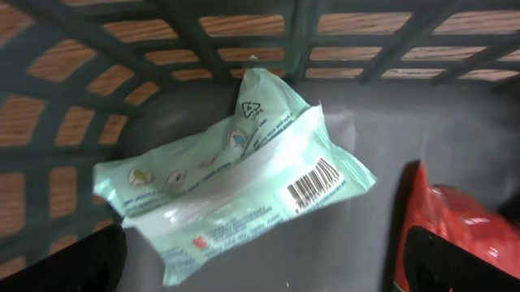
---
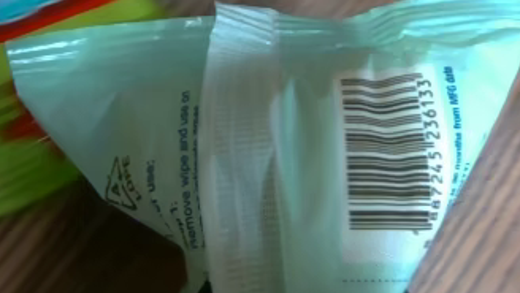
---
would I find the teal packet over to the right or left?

Right

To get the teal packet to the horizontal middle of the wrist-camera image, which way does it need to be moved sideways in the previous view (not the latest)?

Right

